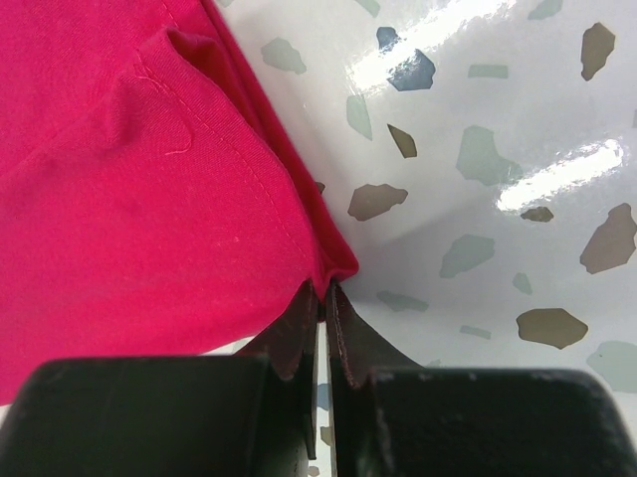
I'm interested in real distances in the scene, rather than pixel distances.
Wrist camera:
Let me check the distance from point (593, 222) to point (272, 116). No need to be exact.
11 centimeters.
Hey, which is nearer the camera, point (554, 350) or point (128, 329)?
Point (554, 350).
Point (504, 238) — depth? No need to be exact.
13 centimeters.
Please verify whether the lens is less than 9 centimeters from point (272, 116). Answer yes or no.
No.
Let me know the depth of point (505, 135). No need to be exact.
11 centimeters.
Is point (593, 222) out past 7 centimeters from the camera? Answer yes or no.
Yes.
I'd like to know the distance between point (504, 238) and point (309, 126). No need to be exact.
7 centimeters.
